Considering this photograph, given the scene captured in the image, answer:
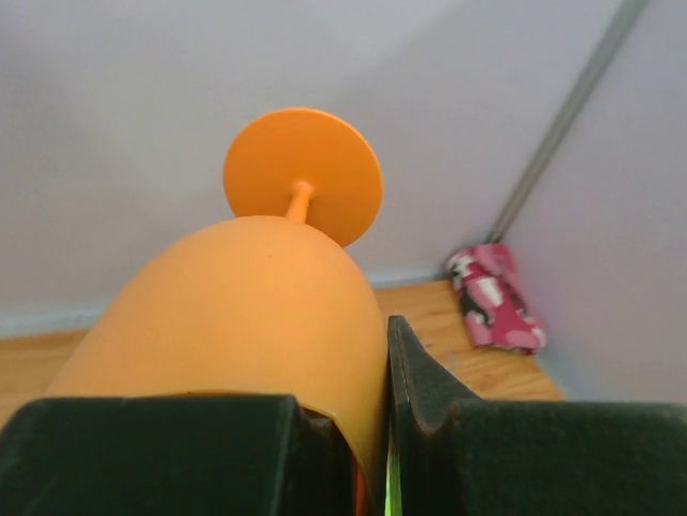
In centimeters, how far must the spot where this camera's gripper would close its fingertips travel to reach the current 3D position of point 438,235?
89.8

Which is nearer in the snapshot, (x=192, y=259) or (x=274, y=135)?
(x=192, y=259)

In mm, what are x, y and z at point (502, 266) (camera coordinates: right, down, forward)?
(368, 19, 1043)

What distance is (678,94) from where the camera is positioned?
28.89 inches

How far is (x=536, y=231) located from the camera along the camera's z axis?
1006 millimetres

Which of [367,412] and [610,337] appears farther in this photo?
[610,337]

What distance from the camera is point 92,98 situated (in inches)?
21.81

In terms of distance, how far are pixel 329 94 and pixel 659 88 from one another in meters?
0.576

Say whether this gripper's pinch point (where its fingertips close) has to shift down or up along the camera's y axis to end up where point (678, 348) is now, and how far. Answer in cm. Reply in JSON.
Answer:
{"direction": "down", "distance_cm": 13.9}

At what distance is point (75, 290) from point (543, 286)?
2.917ft

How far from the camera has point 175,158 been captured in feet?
2.121

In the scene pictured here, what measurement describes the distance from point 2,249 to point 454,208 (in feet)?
2.528

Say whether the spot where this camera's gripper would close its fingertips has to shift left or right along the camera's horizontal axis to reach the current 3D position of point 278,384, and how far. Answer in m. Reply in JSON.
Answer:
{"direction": "left", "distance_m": 0.021}

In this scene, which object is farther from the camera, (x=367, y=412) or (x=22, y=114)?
(x=22, y=114)

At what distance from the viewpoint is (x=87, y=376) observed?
0.289 feet

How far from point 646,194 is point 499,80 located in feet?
1.102

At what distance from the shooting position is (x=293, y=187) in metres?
0.214

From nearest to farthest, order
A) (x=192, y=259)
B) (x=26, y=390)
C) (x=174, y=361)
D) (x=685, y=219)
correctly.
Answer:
(x=174, y=361)
(x=192, y=259)
(x=26, y=390)
(x=685, y=219)

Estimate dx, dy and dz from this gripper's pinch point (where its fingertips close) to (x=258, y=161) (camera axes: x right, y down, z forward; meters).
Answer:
(-0.048, -0.063, 0.062)

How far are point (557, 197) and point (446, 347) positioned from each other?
0.399m

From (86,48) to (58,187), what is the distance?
7.16 inches

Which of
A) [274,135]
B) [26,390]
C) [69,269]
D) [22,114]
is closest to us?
[274,135]

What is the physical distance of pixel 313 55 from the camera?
0.627 meters

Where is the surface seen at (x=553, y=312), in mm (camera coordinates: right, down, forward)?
(458, 118, 978)

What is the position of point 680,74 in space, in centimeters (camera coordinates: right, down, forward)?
(56.3, -30.7, 73.1)

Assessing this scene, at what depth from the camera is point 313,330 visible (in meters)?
0.095

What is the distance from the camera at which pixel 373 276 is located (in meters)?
1.015
